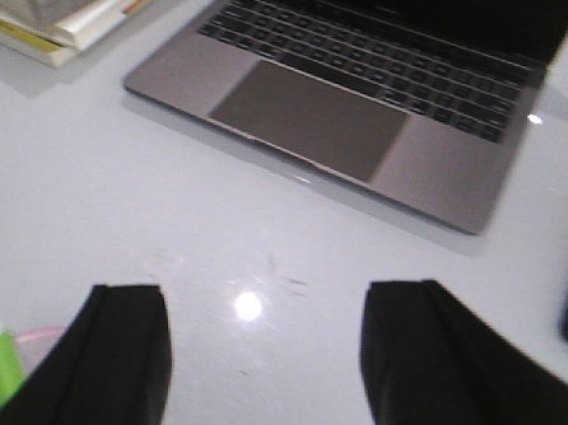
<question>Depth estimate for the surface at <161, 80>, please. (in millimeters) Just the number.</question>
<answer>501</answer>
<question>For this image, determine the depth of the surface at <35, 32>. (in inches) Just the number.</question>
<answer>20</answer>
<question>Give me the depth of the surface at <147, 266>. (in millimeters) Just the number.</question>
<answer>403</answer>
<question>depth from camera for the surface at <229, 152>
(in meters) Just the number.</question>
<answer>0.47</answer>
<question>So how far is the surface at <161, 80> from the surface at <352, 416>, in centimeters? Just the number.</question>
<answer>30</answer>
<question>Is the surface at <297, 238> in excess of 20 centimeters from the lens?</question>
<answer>yep</answer>
